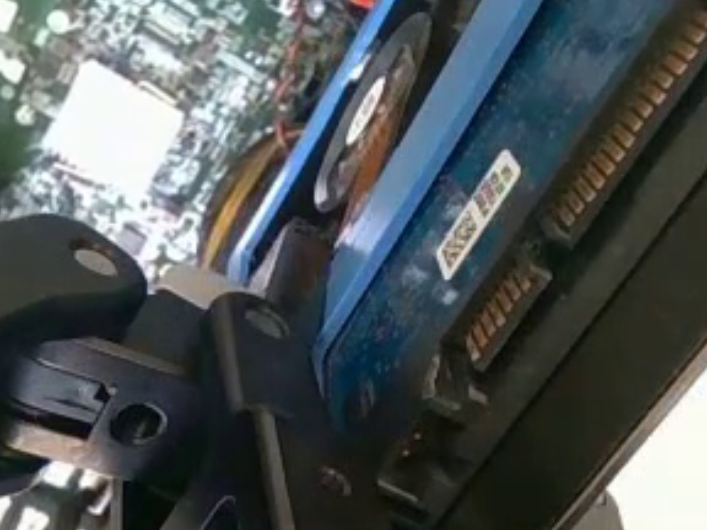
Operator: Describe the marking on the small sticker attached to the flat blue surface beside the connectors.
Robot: The white sticker has rows of dark printed characters that are too blurry to read.
Operator: If I'm looking through this camera, how far away is the spot at x=423, y=364? In m, please. Round it.
Robot: 0.11 m
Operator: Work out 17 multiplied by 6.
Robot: 102
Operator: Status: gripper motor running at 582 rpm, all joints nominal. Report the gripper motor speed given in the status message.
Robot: 582 rpm
Operator: From the camera, how far is the spot at pixel x=597, y=187? In m, please. Round it.
Robot: 0.10 m
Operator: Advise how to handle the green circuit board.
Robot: Hold it by the edges.
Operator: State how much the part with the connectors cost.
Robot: The photo can't tell me its cost.
